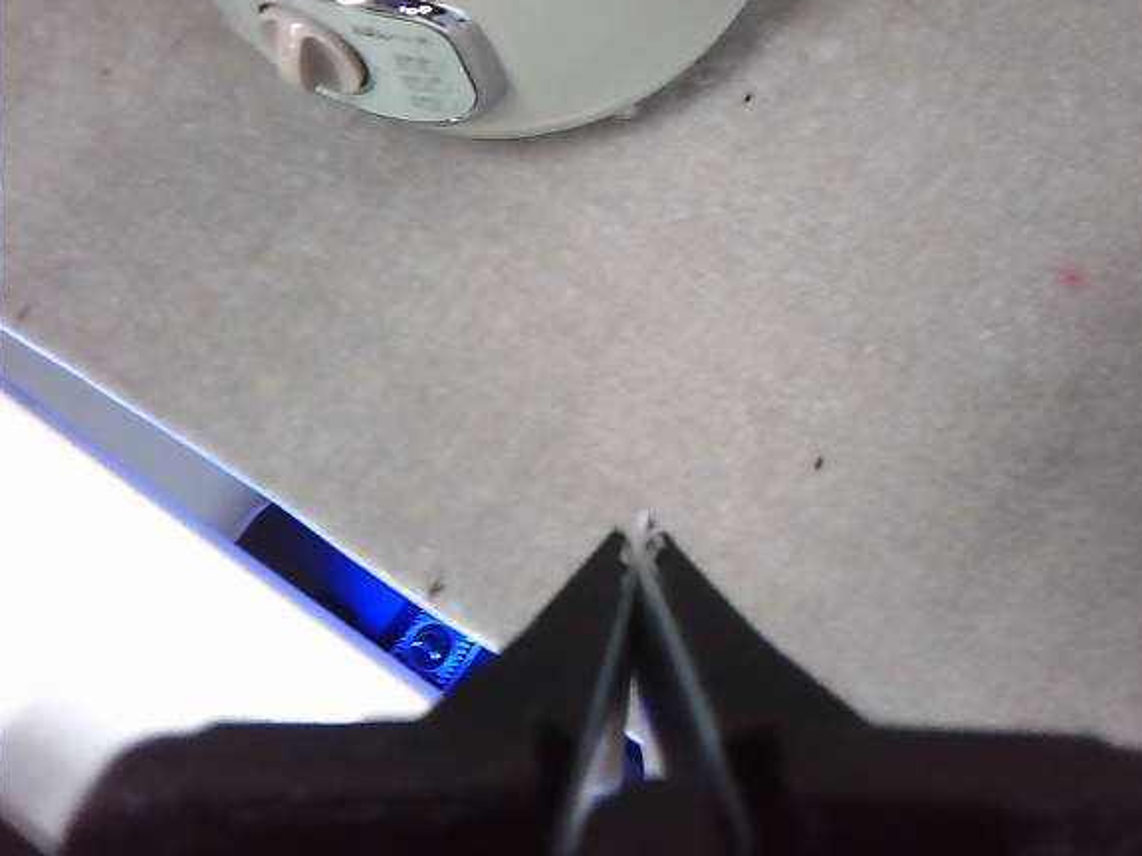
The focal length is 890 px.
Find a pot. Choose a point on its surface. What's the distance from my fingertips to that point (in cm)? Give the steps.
Where the fingertips would meet: pixel (653, 592), depth ≈ 12.3 cm
Pot: pixel (593, 24), depth ≈ 31.7 cm
Forward = object depth - fingertip depth = 31.7 - 12.3 = 19.4 cm
Right of the fingertips ≈ -2.0 cm
Down from the fingertips ≈ -15.5 cm
Total distance = sqrt(forward^2 + right^2 + down^2) = sqrt(19.4^2 + (-2.0)^2 + (-15.5)^2) = 24.9 cm
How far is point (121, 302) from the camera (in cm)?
39.3
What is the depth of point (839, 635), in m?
0.354
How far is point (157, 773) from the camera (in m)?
0.053
